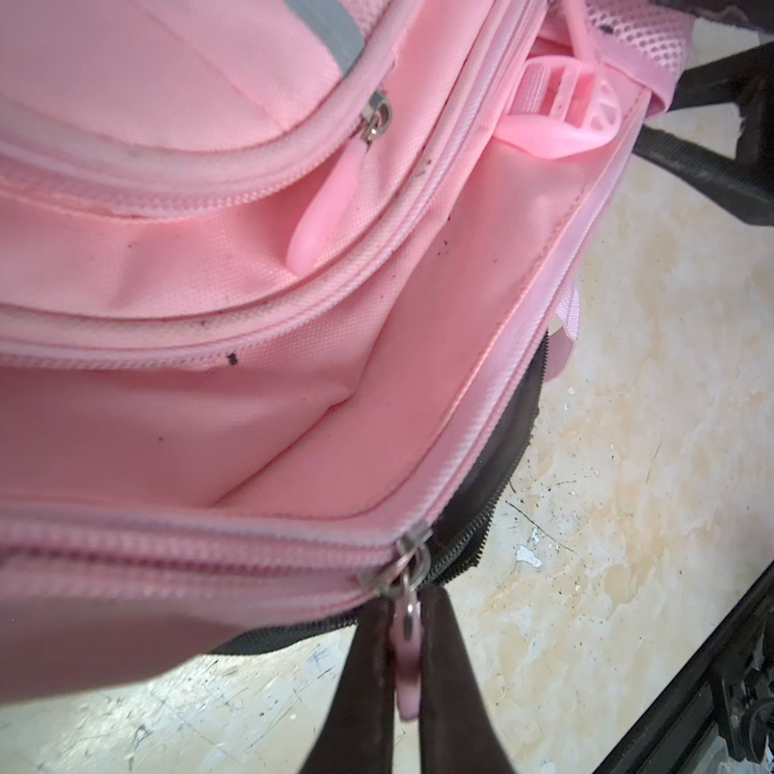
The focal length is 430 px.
width (the pink buckle at (565, 114)) - 35 millimetres
the zipper slider at (315, 229) distance to camera - 106 millimetres
the backpack at (178, 253) to the zipper slider at (315, 229) dist - 31 millimetres
